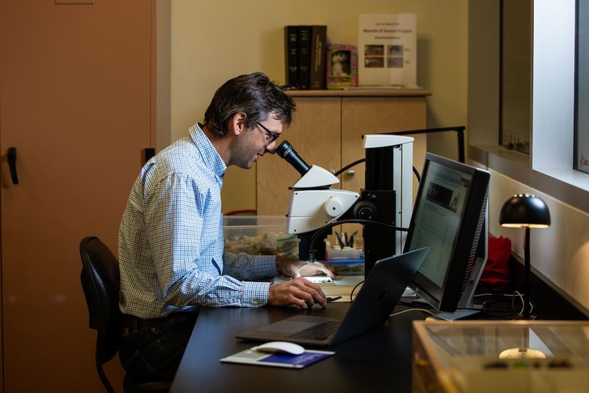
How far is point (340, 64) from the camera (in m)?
3.656
